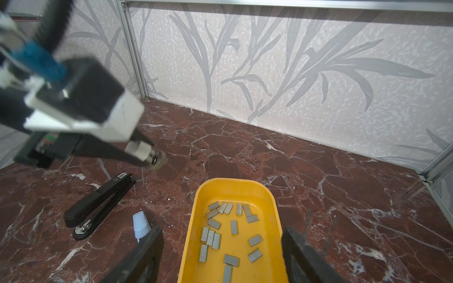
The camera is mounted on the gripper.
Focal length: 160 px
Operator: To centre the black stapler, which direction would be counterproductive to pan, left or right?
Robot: right
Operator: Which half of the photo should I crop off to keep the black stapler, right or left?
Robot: right
